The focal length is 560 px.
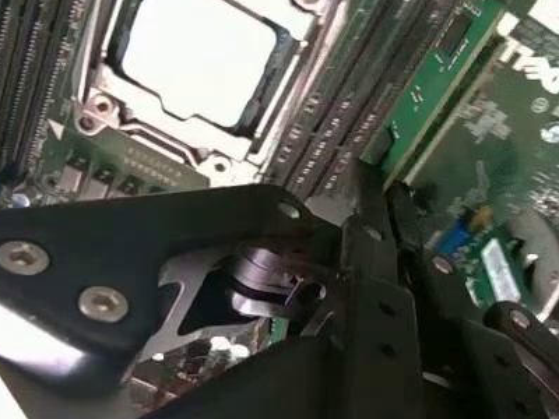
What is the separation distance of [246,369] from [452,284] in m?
0.061

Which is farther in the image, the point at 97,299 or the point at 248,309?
the point at 248,309

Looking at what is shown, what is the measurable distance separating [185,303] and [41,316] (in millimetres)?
32

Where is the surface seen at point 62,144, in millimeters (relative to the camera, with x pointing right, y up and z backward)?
(-82, 25, -221)

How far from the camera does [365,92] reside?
0.191m

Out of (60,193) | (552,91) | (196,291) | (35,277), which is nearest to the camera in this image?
(35,277)

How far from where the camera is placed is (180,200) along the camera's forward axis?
0.106 metres

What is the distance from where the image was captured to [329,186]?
0.209 meters

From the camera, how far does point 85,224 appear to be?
0.294 ft

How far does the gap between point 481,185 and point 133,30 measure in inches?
5.27

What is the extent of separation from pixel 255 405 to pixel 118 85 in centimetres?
15.2

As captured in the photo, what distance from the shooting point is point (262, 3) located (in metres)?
0.179

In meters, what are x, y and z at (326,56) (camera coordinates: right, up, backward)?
(0.016, 0.051, -0.187)

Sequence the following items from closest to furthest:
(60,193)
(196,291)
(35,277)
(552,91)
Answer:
(35,277) → (196,291) → (552,91) → (60,193)

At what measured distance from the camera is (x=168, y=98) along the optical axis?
0.652ft

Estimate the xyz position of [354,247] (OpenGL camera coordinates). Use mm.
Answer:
(16, -8, -117)

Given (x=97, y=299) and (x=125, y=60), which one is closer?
(x=97, y=299)

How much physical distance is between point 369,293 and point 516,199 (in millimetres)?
130

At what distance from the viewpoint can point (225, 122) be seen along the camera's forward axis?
0.200 metres

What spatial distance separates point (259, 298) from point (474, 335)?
0.043 meters

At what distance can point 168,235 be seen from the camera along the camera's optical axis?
95mm

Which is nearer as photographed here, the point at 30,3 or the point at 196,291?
the point at 196,291

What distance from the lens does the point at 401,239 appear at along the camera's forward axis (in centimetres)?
13.5
